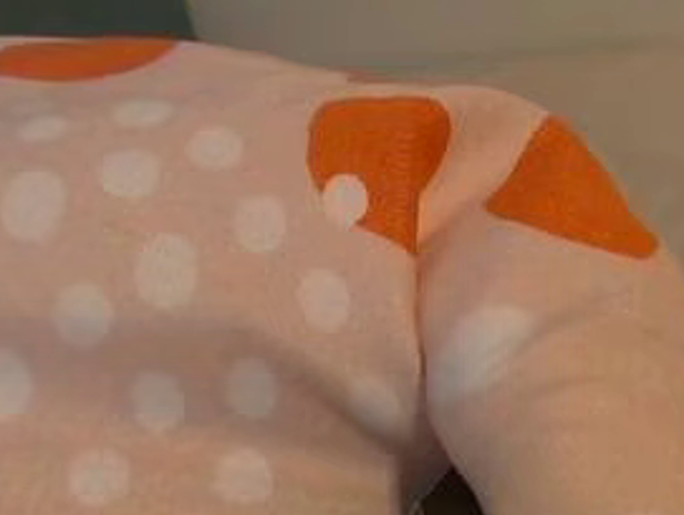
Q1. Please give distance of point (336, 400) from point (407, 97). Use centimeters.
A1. 3.7

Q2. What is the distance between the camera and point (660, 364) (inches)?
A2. 3.5

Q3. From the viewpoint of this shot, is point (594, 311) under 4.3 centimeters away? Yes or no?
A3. no

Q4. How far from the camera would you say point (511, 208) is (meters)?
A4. 0.107

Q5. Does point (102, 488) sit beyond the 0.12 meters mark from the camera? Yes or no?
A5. no

